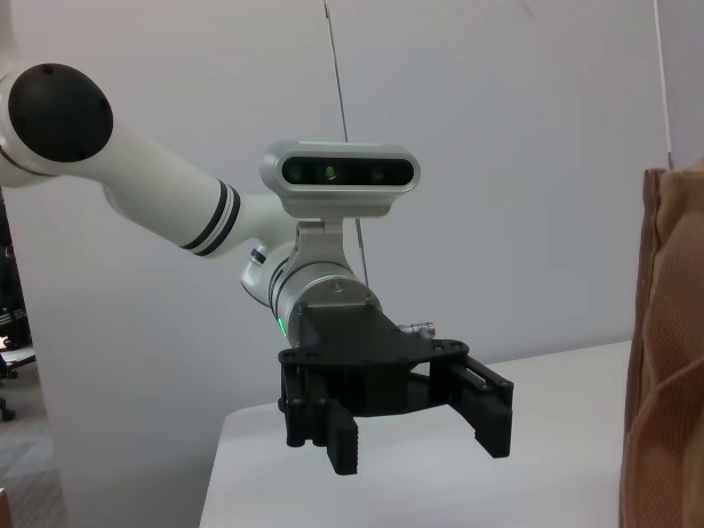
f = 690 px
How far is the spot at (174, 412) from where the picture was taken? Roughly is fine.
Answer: 0.85 metres.
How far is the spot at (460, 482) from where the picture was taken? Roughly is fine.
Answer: 0.57 metres.
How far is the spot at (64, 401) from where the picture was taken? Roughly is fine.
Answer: 0.83 metres.
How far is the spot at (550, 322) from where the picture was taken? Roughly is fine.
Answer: 0.89 metres.
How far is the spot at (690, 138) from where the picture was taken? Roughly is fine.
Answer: 0.89 metres.
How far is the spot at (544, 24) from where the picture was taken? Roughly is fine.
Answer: 0.87 metres.
